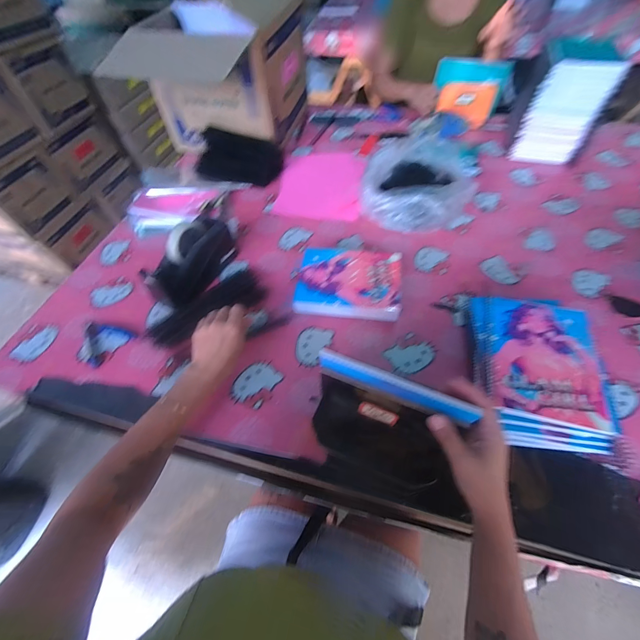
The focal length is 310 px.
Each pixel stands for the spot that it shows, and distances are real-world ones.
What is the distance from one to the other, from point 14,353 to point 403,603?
2.756ft

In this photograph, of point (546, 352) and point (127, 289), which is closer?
point (546, 352)

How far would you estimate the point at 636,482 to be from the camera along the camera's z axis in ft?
1.419

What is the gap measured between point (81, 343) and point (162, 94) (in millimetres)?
750

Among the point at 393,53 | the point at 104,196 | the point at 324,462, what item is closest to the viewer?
the point at 324,462

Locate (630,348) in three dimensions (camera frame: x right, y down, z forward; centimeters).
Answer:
(55.9, 5.1, 55.5)

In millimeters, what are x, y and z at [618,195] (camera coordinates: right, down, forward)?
(776, -324, 800)

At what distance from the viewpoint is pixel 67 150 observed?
162.2 cm

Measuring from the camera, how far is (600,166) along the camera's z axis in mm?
870

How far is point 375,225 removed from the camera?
0.755m

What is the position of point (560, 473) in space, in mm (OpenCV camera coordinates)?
(348, 222, 445)

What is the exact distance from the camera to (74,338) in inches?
24.01

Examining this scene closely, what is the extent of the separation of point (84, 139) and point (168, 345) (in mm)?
1850

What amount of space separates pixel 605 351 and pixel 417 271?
0.361m

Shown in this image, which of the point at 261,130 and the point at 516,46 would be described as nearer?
the point at 261,130

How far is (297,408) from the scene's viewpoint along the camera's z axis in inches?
19.97

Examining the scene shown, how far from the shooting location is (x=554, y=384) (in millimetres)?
444

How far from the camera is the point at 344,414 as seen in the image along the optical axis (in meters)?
0.488

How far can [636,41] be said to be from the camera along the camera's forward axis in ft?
4.804

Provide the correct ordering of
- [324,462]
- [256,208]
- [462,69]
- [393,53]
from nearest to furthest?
[324,462], [256,208], [462,69], [393,53]

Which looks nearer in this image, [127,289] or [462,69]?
[127,289]

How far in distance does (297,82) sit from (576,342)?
1.104 m

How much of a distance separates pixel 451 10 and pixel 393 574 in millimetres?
1563
